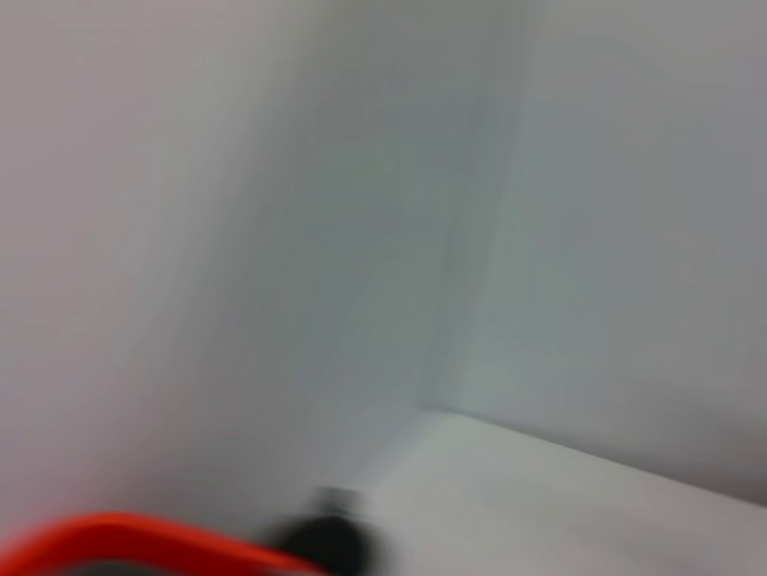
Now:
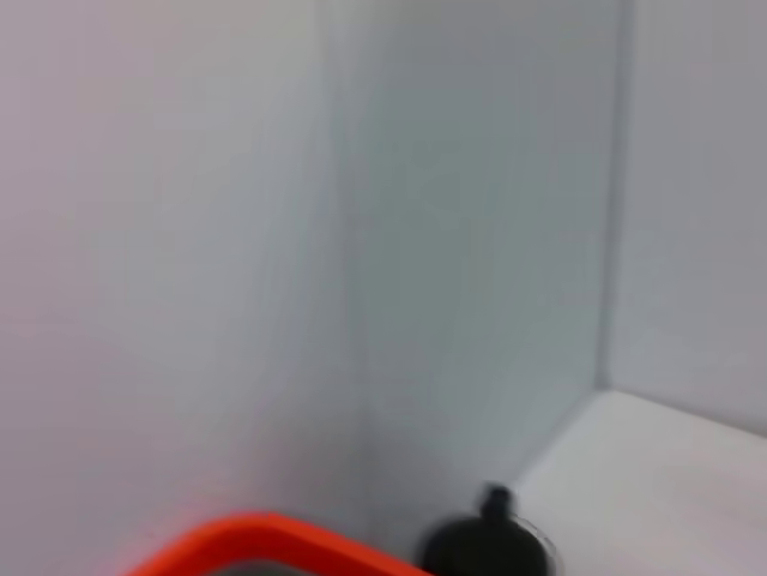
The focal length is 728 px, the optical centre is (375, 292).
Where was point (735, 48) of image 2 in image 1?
[575, 108]
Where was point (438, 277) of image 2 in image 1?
[319, 292]
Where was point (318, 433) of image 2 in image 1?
[202, 437]
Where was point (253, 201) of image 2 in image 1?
[158, 198]
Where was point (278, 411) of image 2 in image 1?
[167, 411]
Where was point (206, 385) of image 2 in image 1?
[100, 379]
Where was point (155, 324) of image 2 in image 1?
[56, 311]
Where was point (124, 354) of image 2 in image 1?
[23, 339]
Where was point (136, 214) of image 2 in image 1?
[46, 198]
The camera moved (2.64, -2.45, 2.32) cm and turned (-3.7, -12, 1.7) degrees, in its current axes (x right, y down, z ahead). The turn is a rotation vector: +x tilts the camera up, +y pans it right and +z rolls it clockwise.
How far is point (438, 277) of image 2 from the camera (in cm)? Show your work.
Same point in image 1: (319, 292)
Lens distortion: small
Corrected for the turn = (319, 292) rotated by (3.7, 12, -1.7) degrees = (472, 244)
Parallax in x = 472 - 438 = 34 px
Pixels from centre = 472 - 375 = 97 px
Depth = (focal length * move right - pixels from centre * move ahead) / parallax = (728 * 2.64 - 97 * 2.32) / 34 = (1921.92 - 225.04) / 34 = 1696.88 / 34 = 49.9 cm
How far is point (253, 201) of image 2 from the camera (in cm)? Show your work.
Same point in image 1: (158, 198)
Lens distortion: small
Corrected for the turn = (158, 198) rotated by (3.7, 12, -1.7) degrees = (312, 158)
Parallax in x = 312 - 253 = 59 px
Pixels from centre = 312 - 375 = -63 px
Depth = (focal length * move right - pixels from centre * move ahead) / parallax = (728 * 2.64 - (-63) * 2.32) / 59 = (1921.92 - (-146.16)) / 59 = 2068.08 / 59 = 35.1 cm
